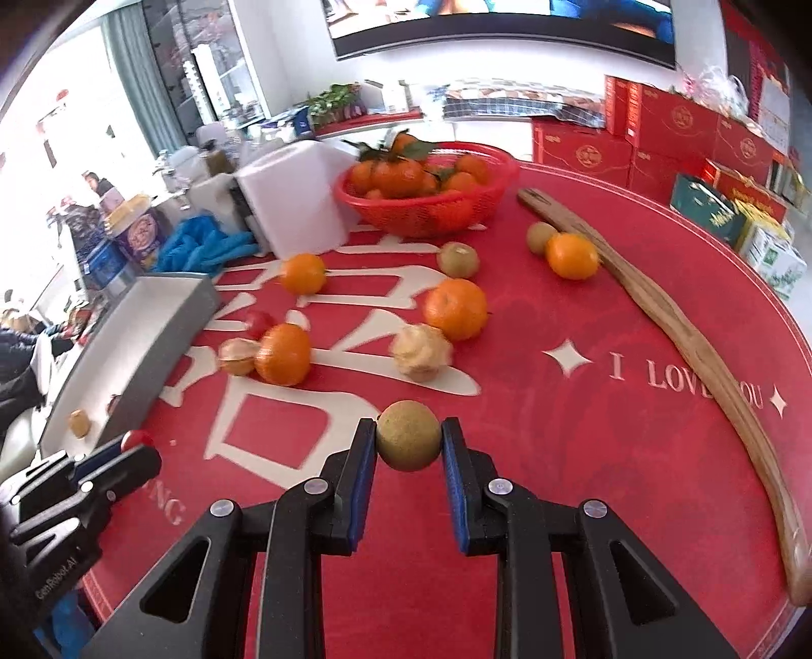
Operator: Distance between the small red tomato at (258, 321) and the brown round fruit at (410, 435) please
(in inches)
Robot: roughly 6.1 in
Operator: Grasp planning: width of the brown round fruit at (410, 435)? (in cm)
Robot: roughly 2.3 cm
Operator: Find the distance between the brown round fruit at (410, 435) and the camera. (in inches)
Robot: roughly 4.2 in
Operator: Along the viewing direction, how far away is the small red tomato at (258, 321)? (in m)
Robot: roughly 0.205 m
